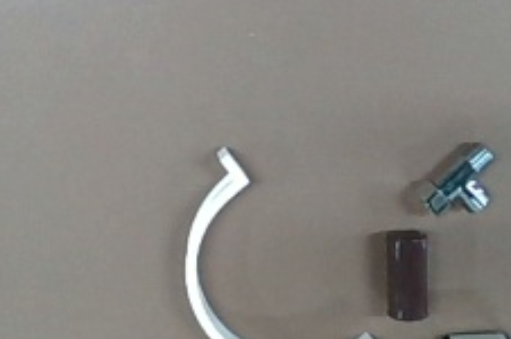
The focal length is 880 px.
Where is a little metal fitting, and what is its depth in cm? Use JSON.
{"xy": [455, 184], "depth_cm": 62.2}
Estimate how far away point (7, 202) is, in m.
0.627
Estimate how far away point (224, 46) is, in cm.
61.9
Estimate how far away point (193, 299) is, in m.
0.623
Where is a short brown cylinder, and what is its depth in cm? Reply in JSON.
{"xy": [403, 245], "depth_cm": 62.9}
